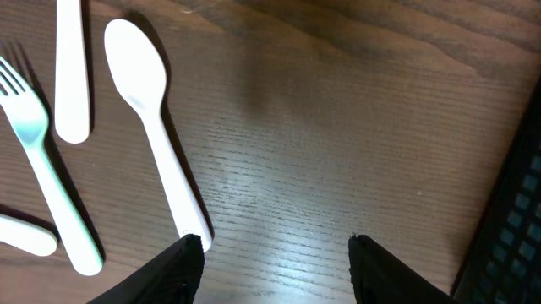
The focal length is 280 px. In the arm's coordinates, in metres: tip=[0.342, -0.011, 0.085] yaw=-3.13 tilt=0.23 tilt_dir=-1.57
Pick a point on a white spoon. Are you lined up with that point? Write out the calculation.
White spoon: at (25, 236)
Spot straight below the gripper: (271, 170)
Gap right in the image ≈ -0.180 m
Gap up in the image ≈ -0.053 m
Image right, in the arm's axes = (cos(yaw), sin(yaw)) = (cos(-3.13), sin(-3.13)) = (-1.000, -0.012)
Image up, in the arm's axes = (-sin(yaw), cos(yaw)) = (0.012, -1.000)
Move = gap right × image right + gap up × image up = -0.180 × (-1.000, -0.012) + (-0.053) × (0.012, -1.000) = (0.179, 0.055) m
Target = tip + move = (0.342, -0.011) + (0.179, 0.055) = (0.521, 0.044) m
Length of the move = √(0.179² + 0.055²) = 0.187 m
Lined up (within 0.02 m)? 0.187 ≥ 0.02, so no
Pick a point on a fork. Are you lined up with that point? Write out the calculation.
Fork: at (21, 104)
Spot straight below the gripper: (271, 170)
Gap right in the image ≈ -0.163 m
Gap up in the image ≈ 0.043 m
Image right, in the arm's axes = (cos(yaw), sin(yaw)) = (cos(-3.13), sin(-3.13)) = (-1.000, -0.012)
Image up, in the arm's axes = (-sin(yaw), cos(yaw)) = (0.012, -1.000)
Move = gap right × image right + gap up × image up = -0.163 × (-1.000, -0.012) + 0.043 × (0.012, -1.000) = (0.164, -0.041) m
Target = tip + move = (0.342, -0.011) + (0.164, -0.041) = (0.506, -0.052) m
Length of the move = √(0.164² + (-0.041)²) = 0.169 m
Lined up (within 0.02 m)? 0.169 ≥ 0.02, so no
